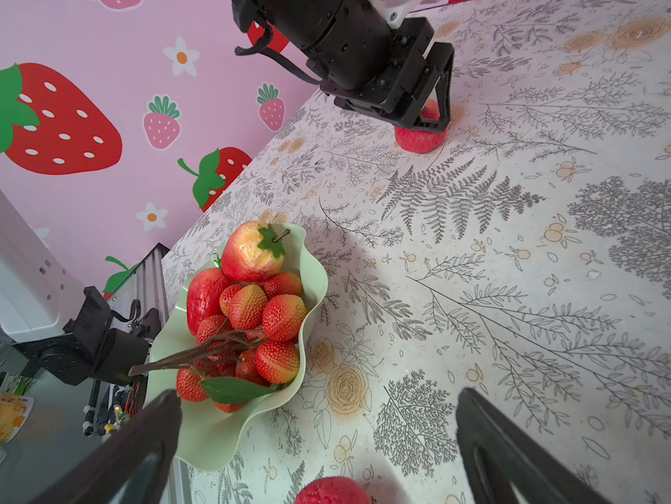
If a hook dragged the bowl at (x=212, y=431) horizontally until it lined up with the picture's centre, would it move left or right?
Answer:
Right.
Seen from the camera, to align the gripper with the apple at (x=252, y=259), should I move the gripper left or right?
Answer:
Left.
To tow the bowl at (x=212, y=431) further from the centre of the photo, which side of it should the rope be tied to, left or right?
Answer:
Left.
